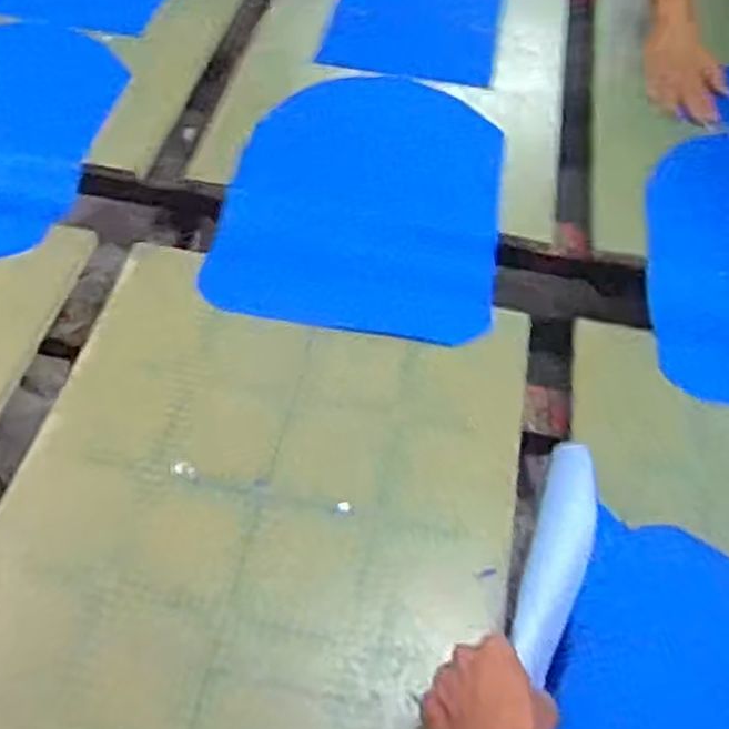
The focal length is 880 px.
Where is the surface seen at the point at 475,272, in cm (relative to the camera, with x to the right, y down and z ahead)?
(12.5, -10.6, 98.6)

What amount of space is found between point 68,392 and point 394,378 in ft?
1.049

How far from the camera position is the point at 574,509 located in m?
0.792

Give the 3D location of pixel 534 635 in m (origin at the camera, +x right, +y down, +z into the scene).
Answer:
(0.135, 0.208, 0.744)

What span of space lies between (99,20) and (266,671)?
951 millimetres

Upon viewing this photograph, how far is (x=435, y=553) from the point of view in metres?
0.812

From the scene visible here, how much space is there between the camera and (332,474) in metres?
0.842

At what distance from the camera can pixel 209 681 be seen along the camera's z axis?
2.419 feet

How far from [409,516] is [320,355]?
0.612ft

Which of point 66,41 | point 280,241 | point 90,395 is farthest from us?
point 66,41

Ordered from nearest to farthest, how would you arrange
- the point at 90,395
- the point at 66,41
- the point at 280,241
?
the point at 90,395
the point at 280,241
the point at 66,41

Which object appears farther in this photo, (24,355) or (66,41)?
(66,41)

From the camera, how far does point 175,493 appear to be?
82.3 centimetres

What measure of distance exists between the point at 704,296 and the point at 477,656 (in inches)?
24.22

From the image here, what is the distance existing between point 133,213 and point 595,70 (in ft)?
2.475

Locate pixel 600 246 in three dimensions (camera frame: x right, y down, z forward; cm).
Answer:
(28.1, -14.2, 103.9)

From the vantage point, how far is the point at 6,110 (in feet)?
3.686

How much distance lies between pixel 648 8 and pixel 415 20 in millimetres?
342

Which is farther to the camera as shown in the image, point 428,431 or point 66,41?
point 66,41

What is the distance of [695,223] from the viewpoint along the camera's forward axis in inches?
43.48

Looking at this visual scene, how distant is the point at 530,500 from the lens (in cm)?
80.3

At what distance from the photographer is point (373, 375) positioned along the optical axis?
91.1cm

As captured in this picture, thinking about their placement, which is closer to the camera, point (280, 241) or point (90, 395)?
point (90, 395)
